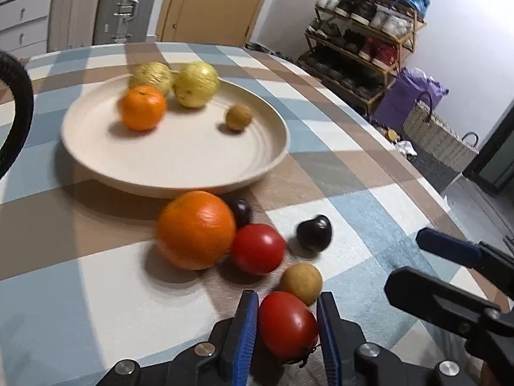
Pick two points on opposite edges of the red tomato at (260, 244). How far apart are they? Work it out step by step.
True size ≈ 2.9 cm
Edge pixels: (249, 274), (268, 224)
Size in pixels = sqrt((268 - 249)^2 + (274 - 224)^2) = 53 px
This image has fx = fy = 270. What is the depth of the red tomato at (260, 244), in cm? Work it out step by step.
Distance = focal length * true size / size in pixels = 270 * 2.9 / 53 = 14.8 cm
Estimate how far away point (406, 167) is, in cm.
36.6
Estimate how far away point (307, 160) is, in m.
0.262
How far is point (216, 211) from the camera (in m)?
0.130
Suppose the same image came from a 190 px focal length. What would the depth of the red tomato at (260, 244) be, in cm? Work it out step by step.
Distance = focal length * true size / size in pixels = 190 * 2.9 / 53 = 10.4 cm
